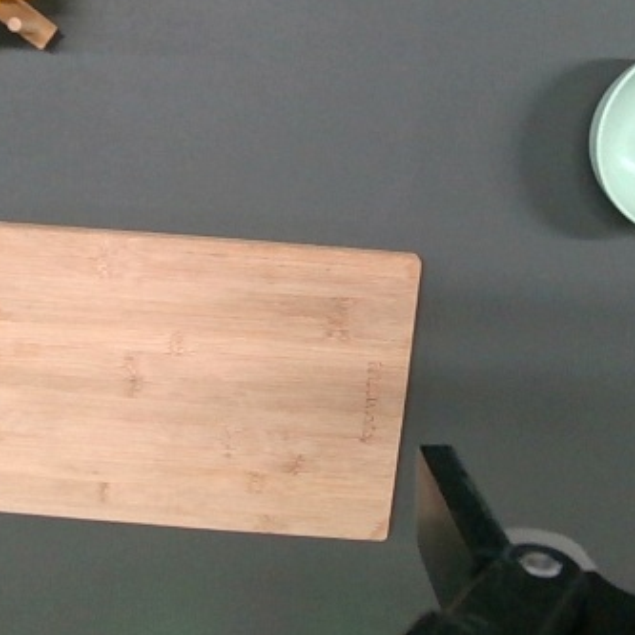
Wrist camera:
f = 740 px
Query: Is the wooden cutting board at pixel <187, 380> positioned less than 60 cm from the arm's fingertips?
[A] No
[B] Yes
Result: B
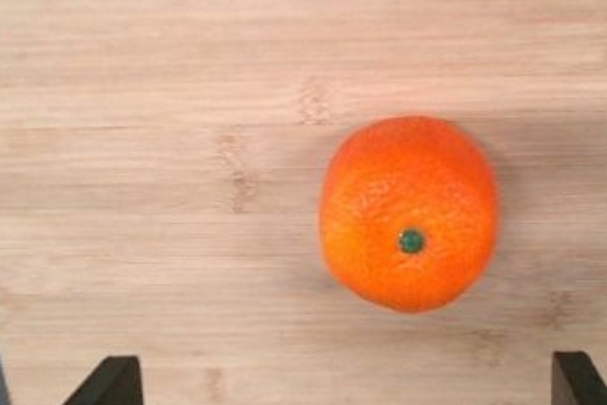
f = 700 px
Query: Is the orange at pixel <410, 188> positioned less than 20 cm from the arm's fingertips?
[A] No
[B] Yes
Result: B
